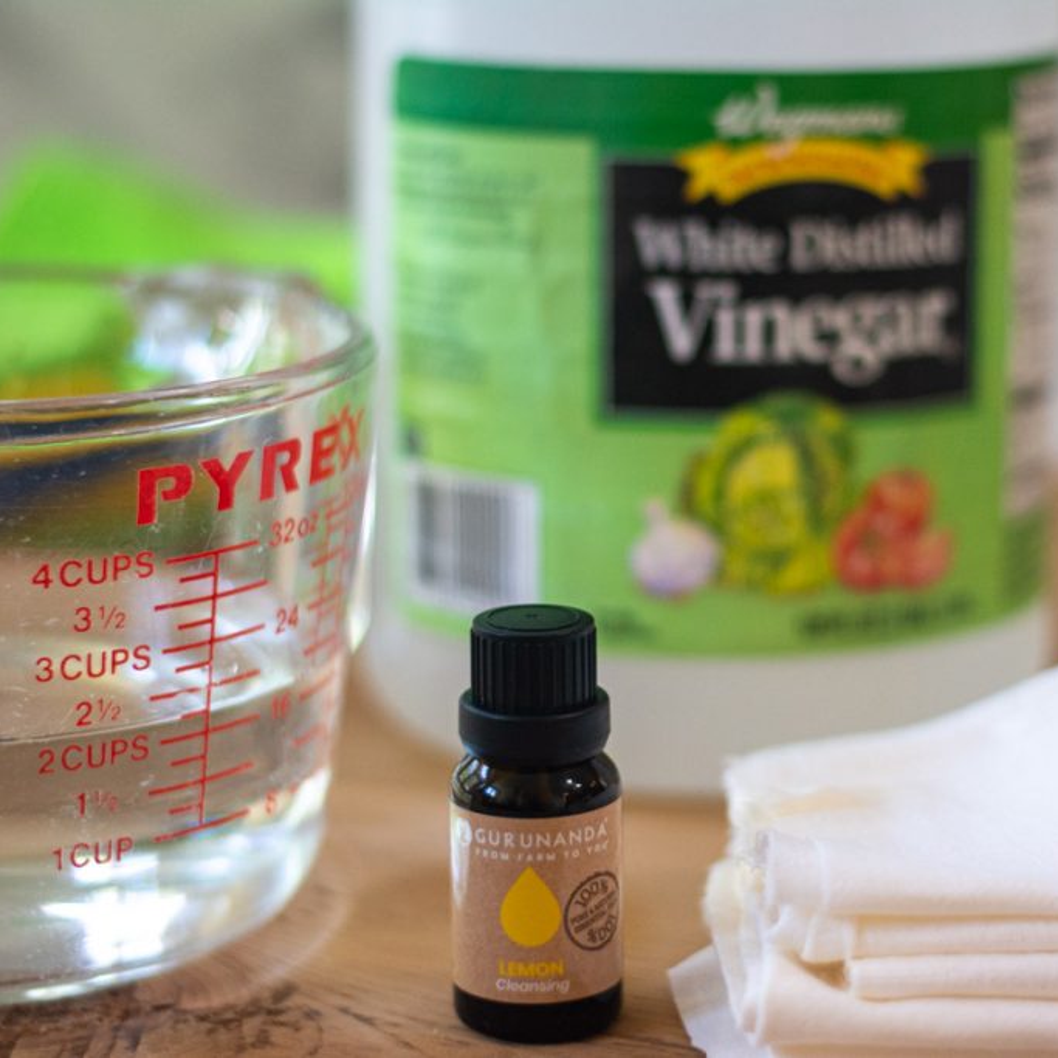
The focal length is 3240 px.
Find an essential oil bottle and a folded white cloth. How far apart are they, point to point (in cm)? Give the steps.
Essential oil bottle: at (536, 834), depth ≈ 52.1 cm
Folded white cloth: at (1049, 800), depth ≈ 54.3 cm
Difference in the image plane ≈ 8.5 cm
Depth difference = 54.3 − 52.1 = 2.2 cm
Distance = √(difference in the image plane² + depth difference²) = √(8.5² + 2.2²) = 8.8 cm
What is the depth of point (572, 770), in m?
0.526
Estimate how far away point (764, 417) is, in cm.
62.6
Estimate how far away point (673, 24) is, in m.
0.610
